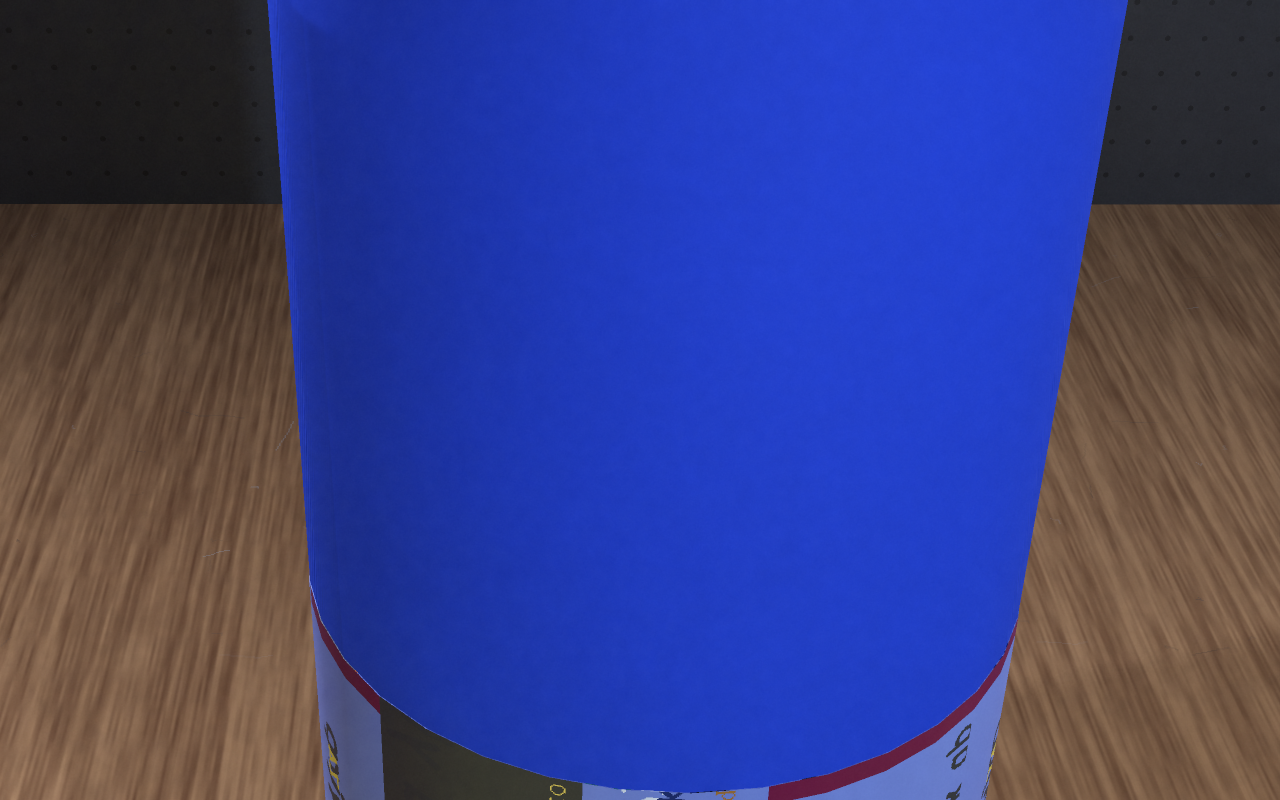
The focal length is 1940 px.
Operator: From where the camera sits, does the spot at pixel <974, 751> lie nearer than the spot at pixel <1107, 355>?
Robot: yes
Operator: Estimate the camera's range to the spot at pixel <531, 519>. I need it in centimetres.
Robot: about 19.0 cm
Operator: Please estimate how far the spot at pixel <1062, 410> lies from the spot at pixel <974, 751>. I need it in centimetres.
Robot: about 34.2 cm
Operator: Which is the more faraway one, the spot at pixel <747, 142> or the spot at pixel <1062, 410>?
Robot: the spot at pixel <1062, 410>
Operator: Which one's further back, the spot at pixel <530, 473> or the spot at pixel <906, 775>?
Robot: the spot at pixel <906, 775>
